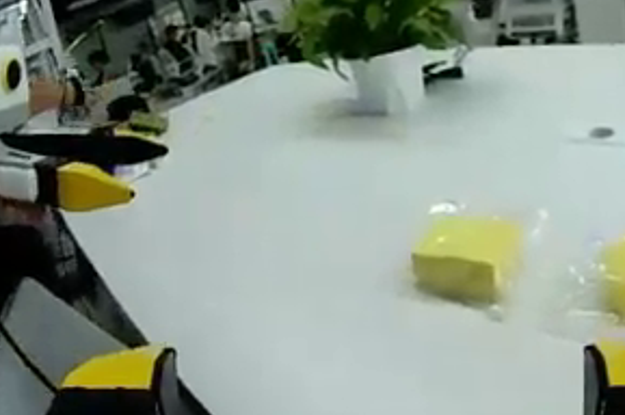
Tell me if the square pale-yellow silicone block at [466, 258] is up or down from the plant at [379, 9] in this photo.
Answer:
down
Horizontal centring check: should the square pale-yellow silicone block at [466, 258] move left or right, with the camera held still?
Answer:
left
From where the camera sits, is the square pale-yellow silicone block at [466, 258] closer or farther than the plant?
Answer:
closer
Would a 200 mm gap between the fingers be too small for the square pale-yellow silicone block at [466, 258]? Answer yes or no.
Answer:
no
